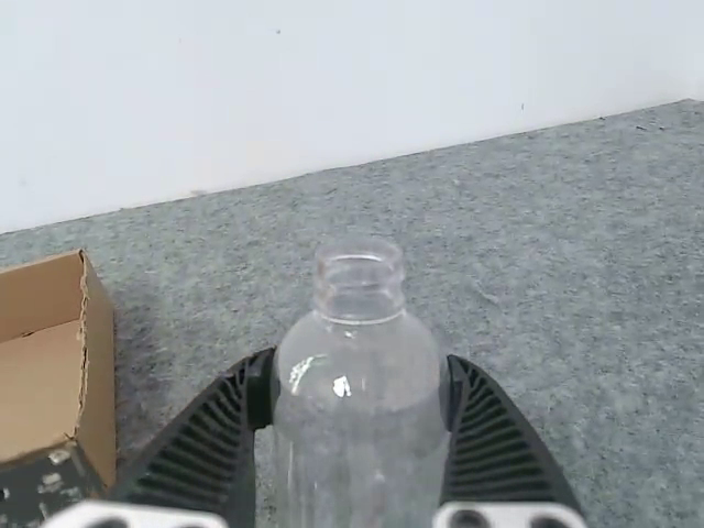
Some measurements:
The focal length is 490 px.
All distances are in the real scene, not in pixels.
The direct distance between the spot at pixel 130,88 and the spot at pixel 637,481 works out to 44 cm.
In the real scene, the spot at pixel 219,103 and the spot at pixel 179,493 are separated by 41 cm, point to point.
The distance between the lens and the spot at pixel 179,493 is 8 cm.
The picture puts the spot at pixel 130,88 at a depth of 41 cm.
The distance between the camera and the spot at pixel 219,103 comes out to 44 cm.
Straight-line distance, the spot at pixel 463,332 to the spot at pixel 513,197: 17 cm.
